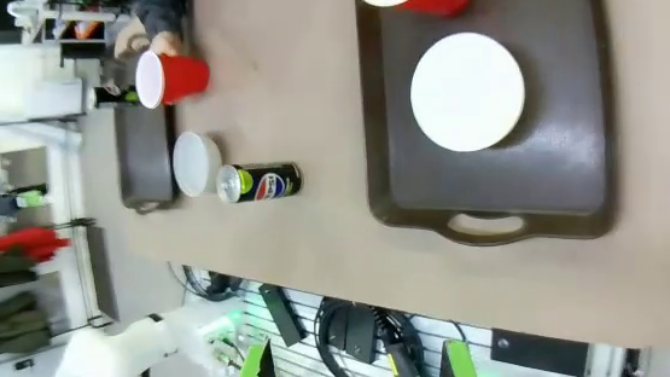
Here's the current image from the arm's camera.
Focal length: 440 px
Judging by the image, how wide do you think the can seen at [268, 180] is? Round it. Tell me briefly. That'd be about 5 centimeters.
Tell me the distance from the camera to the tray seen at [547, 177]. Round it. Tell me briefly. That's 41 centimeters.
